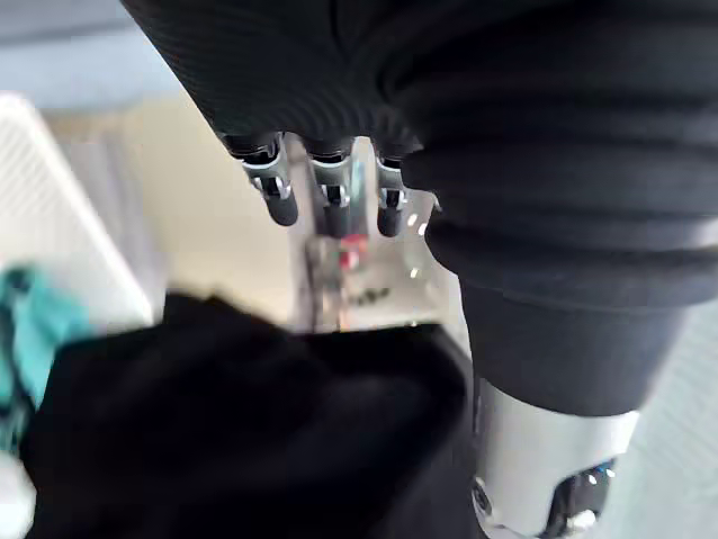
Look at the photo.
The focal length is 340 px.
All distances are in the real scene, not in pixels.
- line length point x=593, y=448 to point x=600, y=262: 3.9 cm.
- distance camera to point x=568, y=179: 4.8 cm.
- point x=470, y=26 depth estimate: 4.8 cm.
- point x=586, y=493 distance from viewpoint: 6.8 cm.
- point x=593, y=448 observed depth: 6.3 cm.
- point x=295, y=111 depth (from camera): 8.8 cm.
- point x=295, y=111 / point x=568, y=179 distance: 6.6 cm.
